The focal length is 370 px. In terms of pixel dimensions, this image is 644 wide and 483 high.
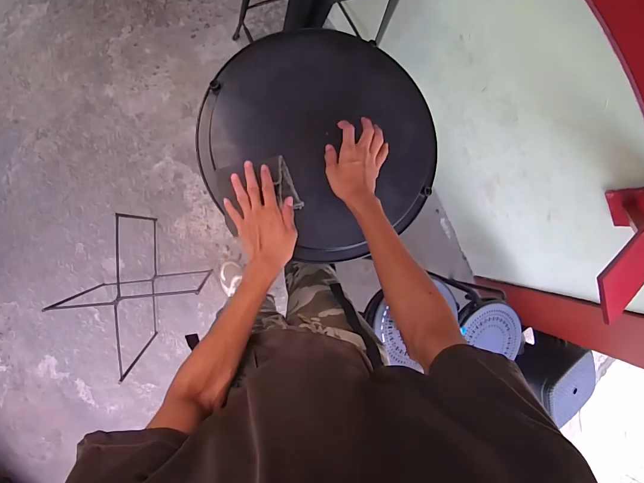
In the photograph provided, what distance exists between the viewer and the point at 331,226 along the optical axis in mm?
675

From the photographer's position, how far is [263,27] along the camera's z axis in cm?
135.4

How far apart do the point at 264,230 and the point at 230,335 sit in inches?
7.30

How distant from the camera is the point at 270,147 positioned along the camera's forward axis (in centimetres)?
62.1

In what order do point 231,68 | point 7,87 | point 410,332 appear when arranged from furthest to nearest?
point 7,87, point 231,68, point 410,332

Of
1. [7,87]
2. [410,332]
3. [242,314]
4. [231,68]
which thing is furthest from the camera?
[7,87]

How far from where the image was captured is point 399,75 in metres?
0.68

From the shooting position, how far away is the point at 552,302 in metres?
1.16

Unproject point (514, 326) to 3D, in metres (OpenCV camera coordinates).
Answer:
(0.654, 0.274, 1.089)

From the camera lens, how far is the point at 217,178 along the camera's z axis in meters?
0.62

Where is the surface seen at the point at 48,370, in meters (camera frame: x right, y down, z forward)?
(-1.178, 0.563, 1.203)

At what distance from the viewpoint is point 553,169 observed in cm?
85.7

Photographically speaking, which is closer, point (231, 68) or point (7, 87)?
point (231, 68)

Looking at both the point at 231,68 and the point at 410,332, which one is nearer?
the point at 410,332

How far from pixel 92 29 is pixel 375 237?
1536 millimetres

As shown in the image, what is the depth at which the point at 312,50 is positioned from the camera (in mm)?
630

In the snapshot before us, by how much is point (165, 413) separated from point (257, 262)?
10.46 inches

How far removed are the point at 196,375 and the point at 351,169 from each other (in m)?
0.37

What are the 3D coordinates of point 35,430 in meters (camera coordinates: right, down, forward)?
(-1.339, 0.913, 1.177)

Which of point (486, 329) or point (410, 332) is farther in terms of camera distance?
point (486, 329)

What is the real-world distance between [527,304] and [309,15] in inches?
49.81

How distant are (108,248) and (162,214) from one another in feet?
0.84

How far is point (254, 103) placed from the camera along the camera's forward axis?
2.015 ft
